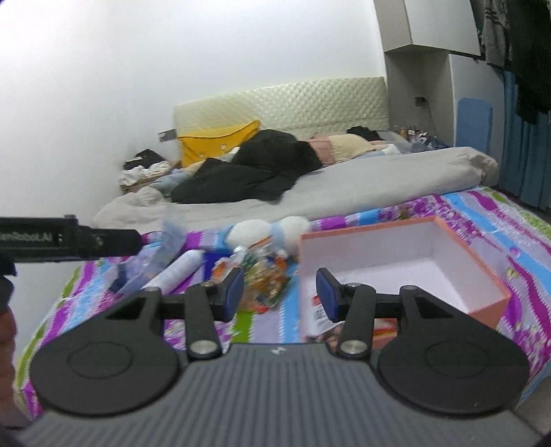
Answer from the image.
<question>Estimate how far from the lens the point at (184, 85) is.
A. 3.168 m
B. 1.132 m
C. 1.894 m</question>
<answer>C</answer>
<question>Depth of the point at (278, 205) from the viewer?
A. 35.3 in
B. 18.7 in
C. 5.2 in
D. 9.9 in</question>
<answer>A</answer>
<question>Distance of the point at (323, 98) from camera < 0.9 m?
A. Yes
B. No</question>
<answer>B</answer>
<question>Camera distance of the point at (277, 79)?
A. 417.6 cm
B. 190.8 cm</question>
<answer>B</answer>
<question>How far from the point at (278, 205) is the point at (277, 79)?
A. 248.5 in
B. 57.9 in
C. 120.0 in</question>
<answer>B</answer>
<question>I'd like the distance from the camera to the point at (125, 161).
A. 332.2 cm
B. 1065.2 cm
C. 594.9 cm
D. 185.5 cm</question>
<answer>D</answer>
